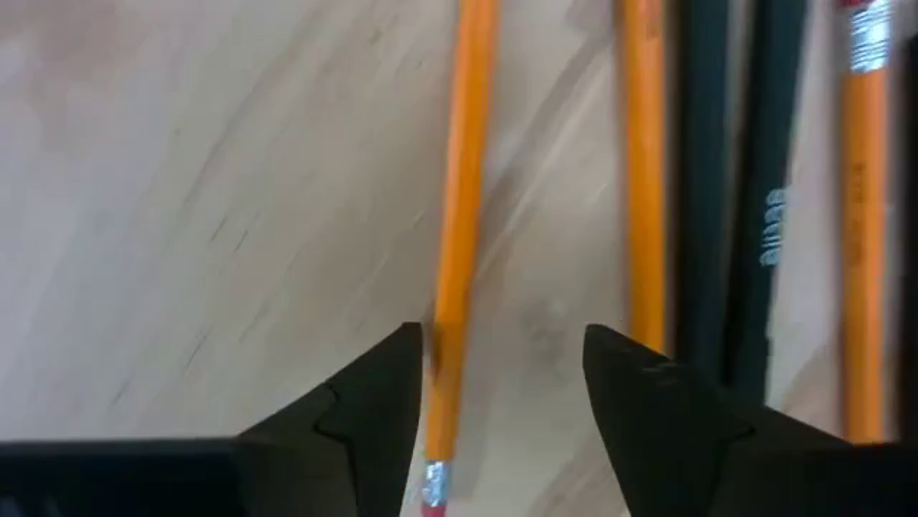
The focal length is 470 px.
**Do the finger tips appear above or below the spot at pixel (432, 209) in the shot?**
below

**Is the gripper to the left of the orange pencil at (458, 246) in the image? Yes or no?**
no

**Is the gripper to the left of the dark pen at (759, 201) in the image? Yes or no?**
yes

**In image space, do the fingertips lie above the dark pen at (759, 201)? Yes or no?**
no

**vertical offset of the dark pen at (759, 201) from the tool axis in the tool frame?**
up 3.2 centimeters

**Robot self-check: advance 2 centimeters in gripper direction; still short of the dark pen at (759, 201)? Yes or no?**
no

